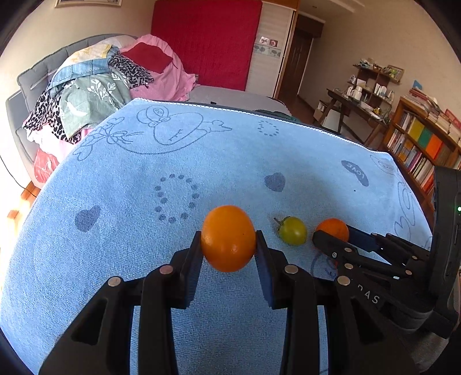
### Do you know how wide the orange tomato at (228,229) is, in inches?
1.3 in, roughly.

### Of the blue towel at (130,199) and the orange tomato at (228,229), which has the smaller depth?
The orange tomato, it seems.

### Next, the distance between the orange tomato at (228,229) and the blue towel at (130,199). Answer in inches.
~5.0 in

